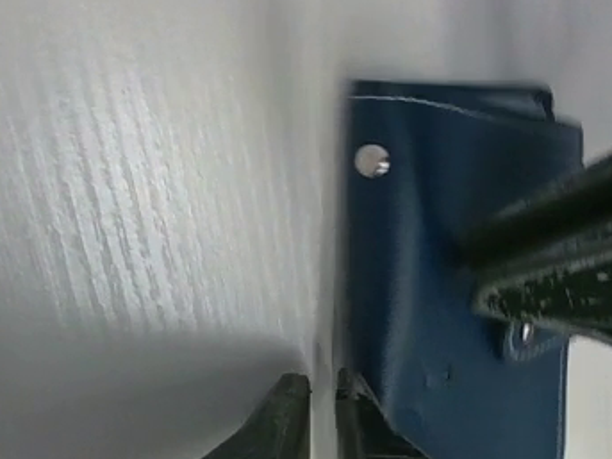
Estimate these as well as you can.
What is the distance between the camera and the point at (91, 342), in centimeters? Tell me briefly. About 11.9 cm from the camera.
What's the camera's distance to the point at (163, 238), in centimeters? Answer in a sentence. It's about 12.6 cm away.
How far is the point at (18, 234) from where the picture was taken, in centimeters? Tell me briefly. Estimated at 11.1 cm.
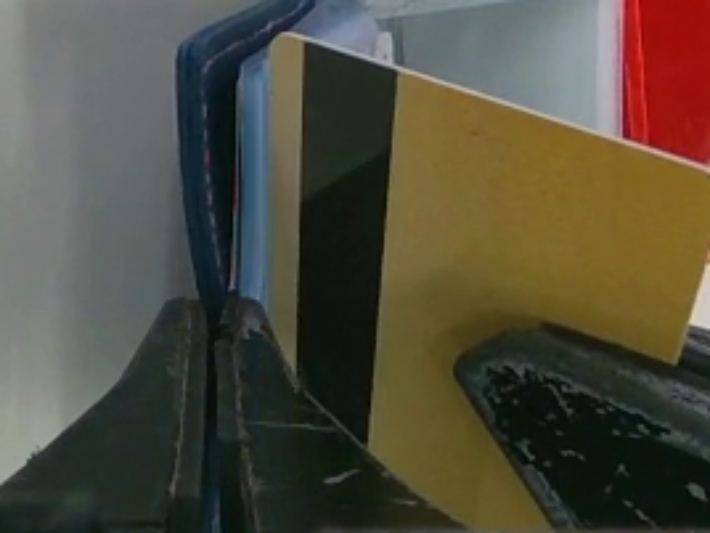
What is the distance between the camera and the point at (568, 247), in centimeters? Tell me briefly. About 11.5 cm from the camera.
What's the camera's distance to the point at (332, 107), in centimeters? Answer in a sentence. It's about 12.3 cm away.
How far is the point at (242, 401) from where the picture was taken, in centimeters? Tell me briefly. Estimated at 10.2 cm.
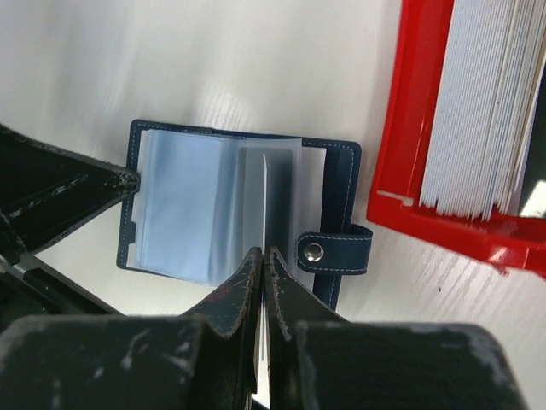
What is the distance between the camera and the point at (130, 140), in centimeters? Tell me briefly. About 22.6 cm from the camera.
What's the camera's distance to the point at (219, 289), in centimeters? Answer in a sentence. It's about 9.5 cm away.
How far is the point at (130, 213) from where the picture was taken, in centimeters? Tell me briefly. Estimated at 23.2 cm.
